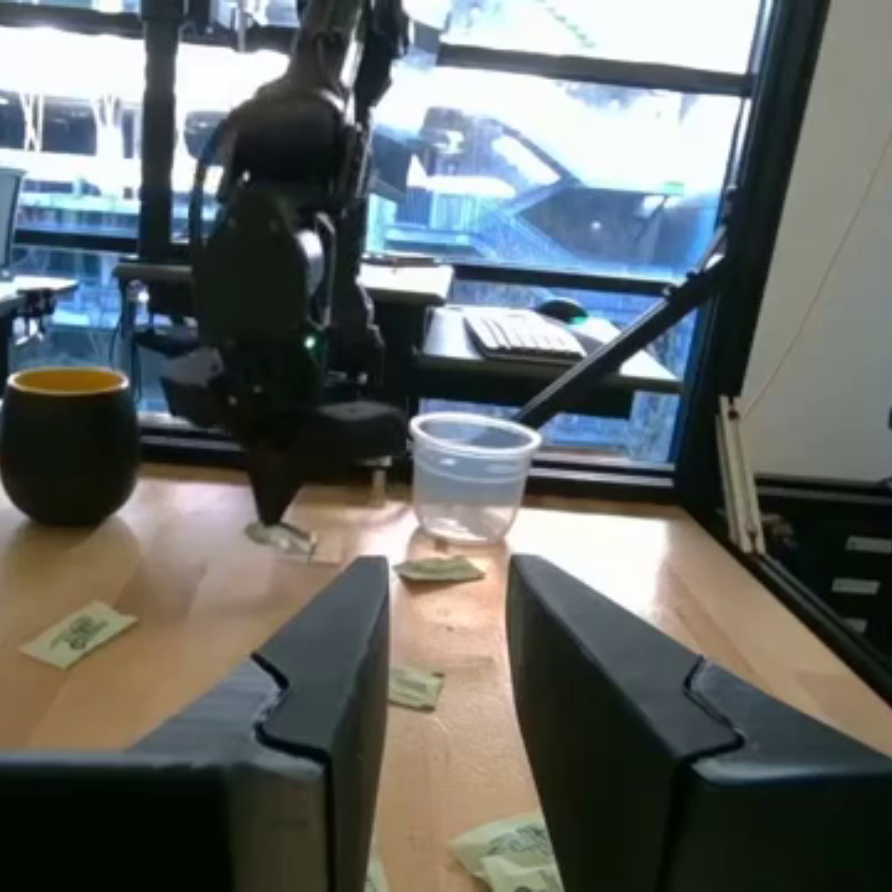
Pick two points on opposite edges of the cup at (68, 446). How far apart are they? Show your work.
True size ≈ 12.3 cm
Opposite edges: (68, 367), (68, 524)
Size in pixels = 524 - 367 = 157 px
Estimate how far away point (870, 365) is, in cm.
297.0
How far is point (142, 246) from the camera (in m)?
1.114
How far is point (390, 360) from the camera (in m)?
1.071
